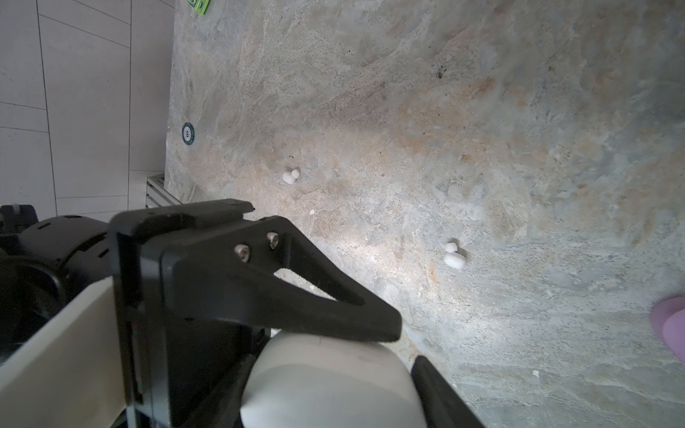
The distance from the camera to the point at (61, 12) is 0.41 m.
Relative to the camera, the point at (417, 240) sits at a depth of 0.29 m.
The point at (325, 118) has a depth from the camera of 0.34 m.
